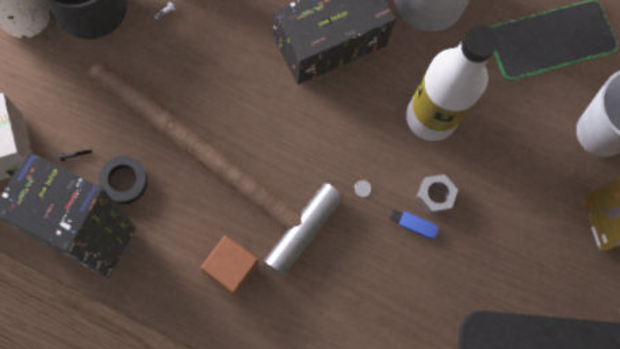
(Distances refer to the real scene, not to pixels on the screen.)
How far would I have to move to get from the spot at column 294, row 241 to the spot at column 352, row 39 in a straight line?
23.1 centimeters
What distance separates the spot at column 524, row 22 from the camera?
100.9 centimeters
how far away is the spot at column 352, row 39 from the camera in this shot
92.0 centimeters
